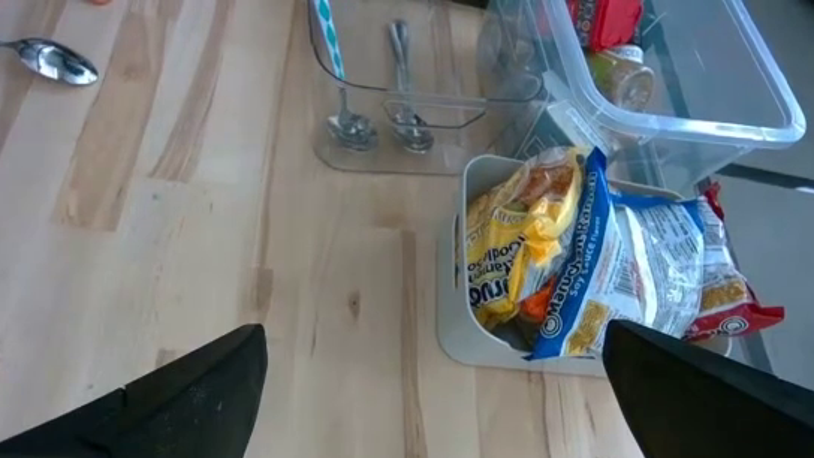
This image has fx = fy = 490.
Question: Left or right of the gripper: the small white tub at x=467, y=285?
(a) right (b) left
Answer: (a) right

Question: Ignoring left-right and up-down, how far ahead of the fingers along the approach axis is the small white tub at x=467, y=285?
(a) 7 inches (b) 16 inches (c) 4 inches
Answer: (a) 7 inches

